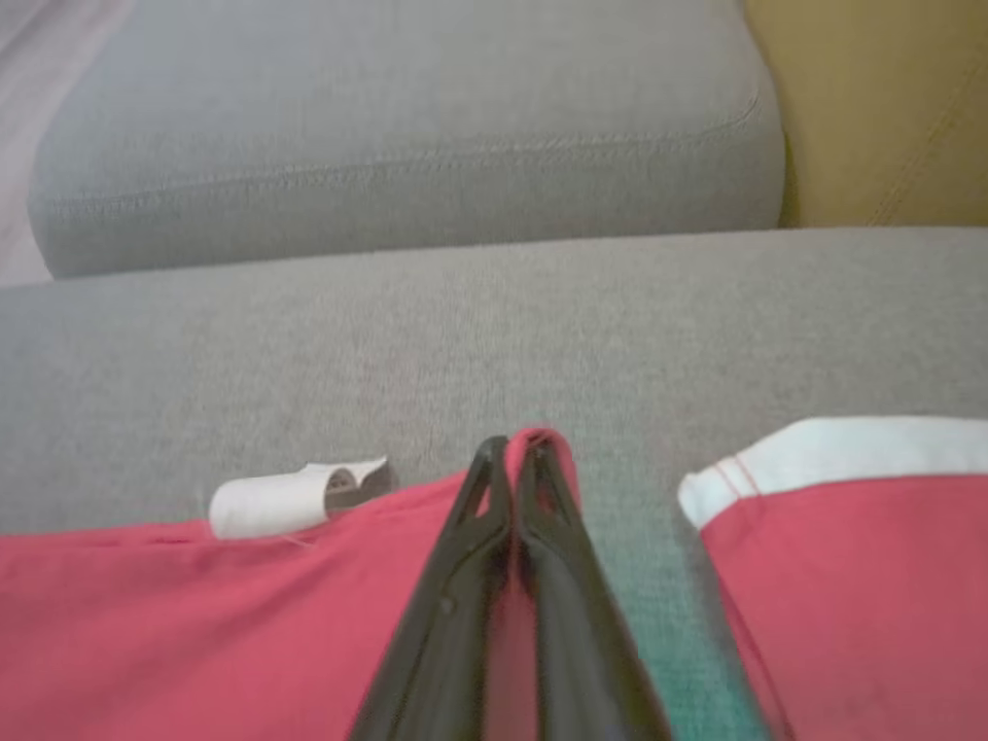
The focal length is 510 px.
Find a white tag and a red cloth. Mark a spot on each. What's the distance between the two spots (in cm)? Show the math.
White tag: at (280, 499), depth ≈ 14.5 cm
Red cloth: at (104, 618), depth ≈ 13.9 cm
Gap across the image ≈ 5.8 cm
Depth gap = 14.5 - 13.9 = 0.6 cm
Distance = sqrt(gap across the image^2 + depth gap^2) = sqrt(5.8^2 + 0.6^2) = 5.8 cm
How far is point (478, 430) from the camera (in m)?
0.162
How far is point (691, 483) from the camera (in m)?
0.125
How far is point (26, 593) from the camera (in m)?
0.145
